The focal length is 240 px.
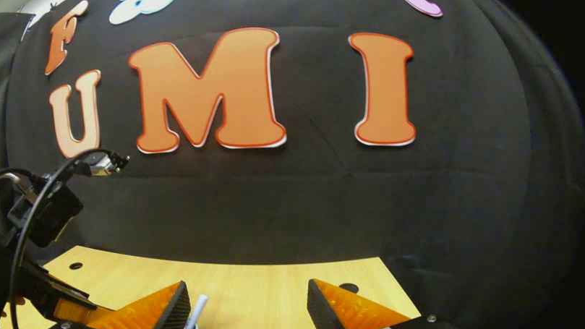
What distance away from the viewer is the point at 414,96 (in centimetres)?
45.9

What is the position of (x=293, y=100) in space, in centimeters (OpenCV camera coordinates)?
(0.7, -15.0, 46.5)

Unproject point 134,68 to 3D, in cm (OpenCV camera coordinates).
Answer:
(-36.1, -28.3, 42.7)

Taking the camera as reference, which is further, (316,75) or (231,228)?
(231,228)

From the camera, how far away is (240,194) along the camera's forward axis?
52.6 cm

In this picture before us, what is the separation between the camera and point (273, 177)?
0.514 metres

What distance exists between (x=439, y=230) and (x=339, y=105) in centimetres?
47.3

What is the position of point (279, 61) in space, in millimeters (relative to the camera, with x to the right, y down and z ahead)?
(-16, -242, 442)

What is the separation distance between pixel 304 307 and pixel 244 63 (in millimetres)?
584

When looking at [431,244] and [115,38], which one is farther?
[431,244]

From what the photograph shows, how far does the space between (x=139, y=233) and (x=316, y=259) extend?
1.733 feet

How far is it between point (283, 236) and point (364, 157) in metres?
0.292

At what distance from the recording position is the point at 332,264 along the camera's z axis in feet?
1.890

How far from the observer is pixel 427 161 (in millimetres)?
498

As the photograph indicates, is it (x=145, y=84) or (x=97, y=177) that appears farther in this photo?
(x=97, y=177)

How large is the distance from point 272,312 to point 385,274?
12.21 inches

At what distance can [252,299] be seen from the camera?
420 mm

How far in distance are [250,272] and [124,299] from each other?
0.338m

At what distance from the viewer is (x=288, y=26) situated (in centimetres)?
42.6

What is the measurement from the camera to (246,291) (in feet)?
1.490

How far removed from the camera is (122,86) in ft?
1.444
